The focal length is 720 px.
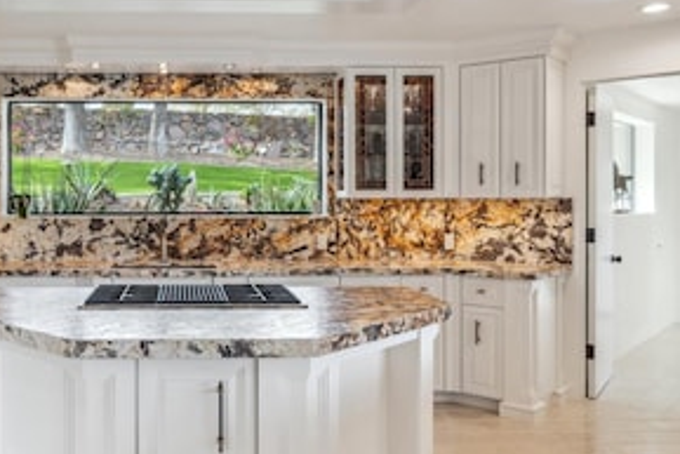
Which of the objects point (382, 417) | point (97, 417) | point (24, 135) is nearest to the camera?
point (97, 417)

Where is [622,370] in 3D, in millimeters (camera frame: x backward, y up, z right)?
(-6437, -1147, 2201)

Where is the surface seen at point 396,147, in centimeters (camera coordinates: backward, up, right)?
(-537, 58, 38)

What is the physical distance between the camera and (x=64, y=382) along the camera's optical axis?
7.39 ft

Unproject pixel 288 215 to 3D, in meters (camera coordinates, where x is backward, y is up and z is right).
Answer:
(-5.45, 0.09, -0.41)

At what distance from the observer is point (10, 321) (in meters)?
2.33

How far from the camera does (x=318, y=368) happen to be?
2.38 metres

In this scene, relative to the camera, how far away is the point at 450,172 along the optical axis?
538cm

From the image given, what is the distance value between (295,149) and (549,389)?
7.83ft

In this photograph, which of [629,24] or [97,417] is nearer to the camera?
[97,417]

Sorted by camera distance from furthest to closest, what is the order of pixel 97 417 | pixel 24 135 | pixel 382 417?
pixel 24 135
pixel 382 417
pixel 97 417

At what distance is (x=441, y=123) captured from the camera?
5.38 meters

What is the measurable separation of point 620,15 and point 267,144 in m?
2.40

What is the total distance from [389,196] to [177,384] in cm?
335

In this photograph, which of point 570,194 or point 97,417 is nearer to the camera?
point 97,417

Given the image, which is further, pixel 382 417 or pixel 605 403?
pixel 605 403

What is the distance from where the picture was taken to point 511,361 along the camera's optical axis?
16.0 feet

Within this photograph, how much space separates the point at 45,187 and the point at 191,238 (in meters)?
1.16

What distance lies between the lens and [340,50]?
5.22m

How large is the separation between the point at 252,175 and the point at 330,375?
10.4 ft

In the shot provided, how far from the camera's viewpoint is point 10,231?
503 cm

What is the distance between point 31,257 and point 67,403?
3.17m

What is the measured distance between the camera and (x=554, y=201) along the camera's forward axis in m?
5.39
